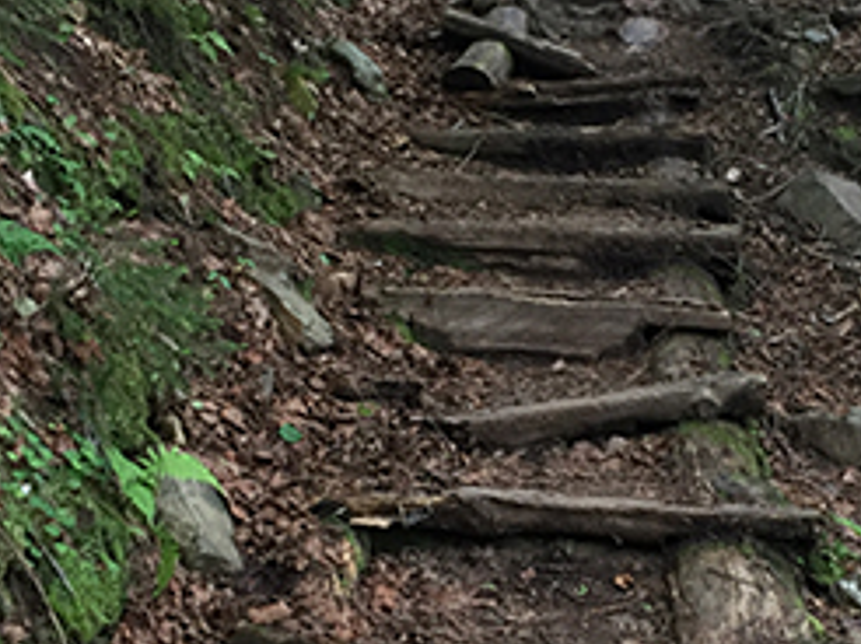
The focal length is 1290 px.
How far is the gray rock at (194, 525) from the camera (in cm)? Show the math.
Edge pixels: (174, 477), (224, 576)
Physical size ≈ 31.1 cm
Apparent size = sqrt((224 - 174)^2 + (576 - 477)^2) = 111 px
Depth = focal length * physical size / apparent size = 1290 * 31.1 / 111 = 361.4 cm
